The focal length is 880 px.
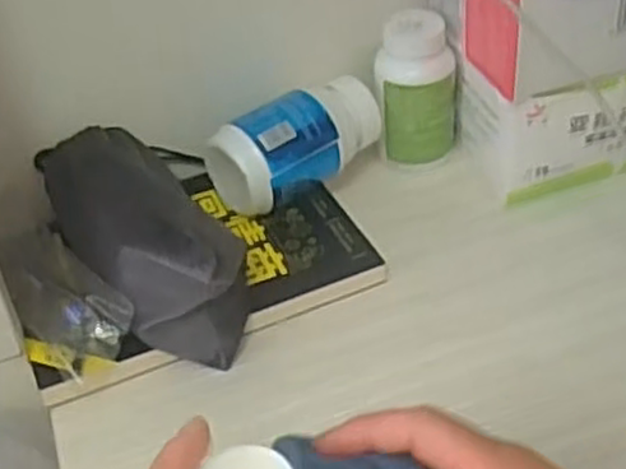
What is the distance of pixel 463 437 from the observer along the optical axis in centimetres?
31.7

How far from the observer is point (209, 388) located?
1.616 feet

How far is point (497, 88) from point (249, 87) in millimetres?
164

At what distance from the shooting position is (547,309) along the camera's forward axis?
0.519 m

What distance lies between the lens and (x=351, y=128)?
1.868ft

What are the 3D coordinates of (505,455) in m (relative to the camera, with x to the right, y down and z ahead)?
(0.067, 0.078, 0.312)

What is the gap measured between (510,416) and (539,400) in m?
0.019

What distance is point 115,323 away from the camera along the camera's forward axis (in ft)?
1.544

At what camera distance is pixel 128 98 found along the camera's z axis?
1.890 feet

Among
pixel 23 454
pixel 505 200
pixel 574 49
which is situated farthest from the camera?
pixel 505 200

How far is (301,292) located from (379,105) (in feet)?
0.474

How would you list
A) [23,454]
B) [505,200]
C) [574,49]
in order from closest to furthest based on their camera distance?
[23,454], [574,49], [505,200]

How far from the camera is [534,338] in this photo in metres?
0.500

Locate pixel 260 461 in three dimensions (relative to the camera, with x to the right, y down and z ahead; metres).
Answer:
(-0.019, 0.083, 0.323)

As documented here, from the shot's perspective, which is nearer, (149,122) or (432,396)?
(432,396)

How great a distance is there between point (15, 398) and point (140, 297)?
3.84 inches

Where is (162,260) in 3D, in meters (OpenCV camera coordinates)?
(-0.076, 0.013, 0.443)

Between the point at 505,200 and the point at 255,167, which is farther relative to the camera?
the point at 505,200

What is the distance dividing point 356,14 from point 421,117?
8.0 centimetres

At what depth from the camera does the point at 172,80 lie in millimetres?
581

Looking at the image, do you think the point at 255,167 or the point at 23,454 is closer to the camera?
the point at 23,454

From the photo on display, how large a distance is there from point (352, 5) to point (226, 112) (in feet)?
0.358

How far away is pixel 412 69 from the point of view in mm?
570
